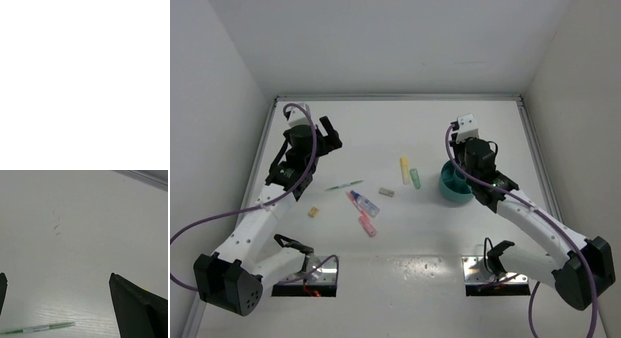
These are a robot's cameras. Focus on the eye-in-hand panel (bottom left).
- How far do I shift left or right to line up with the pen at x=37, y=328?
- Left: 4.6 cm.
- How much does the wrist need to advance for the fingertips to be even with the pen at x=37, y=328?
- 4.3 cm.
